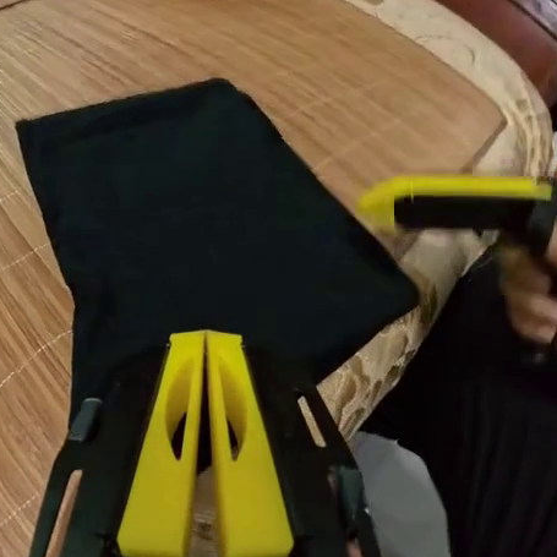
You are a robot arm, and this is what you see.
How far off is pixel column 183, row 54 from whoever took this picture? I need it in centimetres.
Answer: 34.1 cm
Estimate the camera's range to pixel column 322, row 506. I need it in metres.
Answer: 0.063 m
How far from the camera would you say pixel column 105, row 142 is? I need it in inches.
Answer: 8.1 in
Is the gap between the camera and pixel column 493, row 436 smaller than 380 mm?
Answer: yes
